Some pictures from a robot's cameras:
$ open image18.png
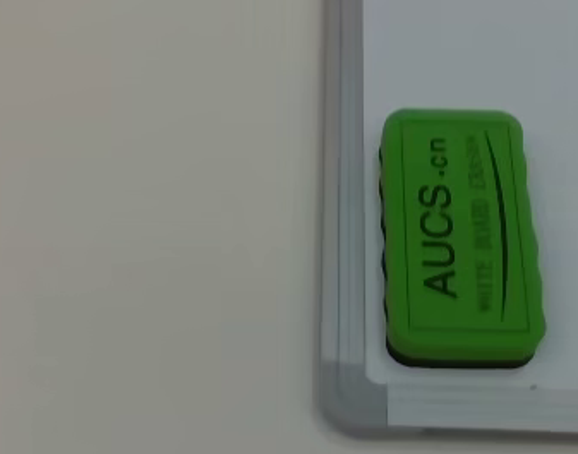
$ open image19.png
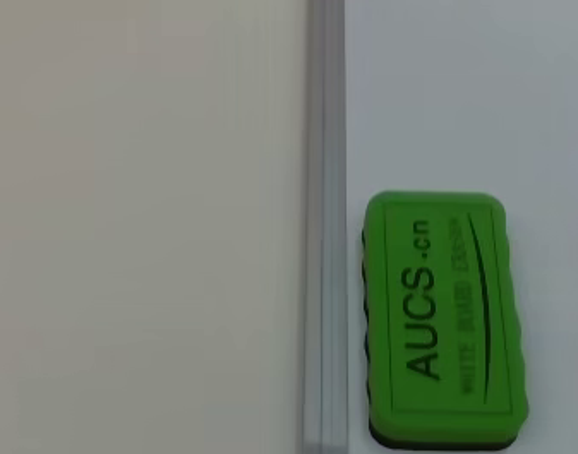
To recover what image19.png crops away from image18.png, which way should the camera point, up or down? Down.
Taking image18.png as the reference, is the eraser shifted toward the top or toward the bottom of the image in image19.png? Toward the bottom.
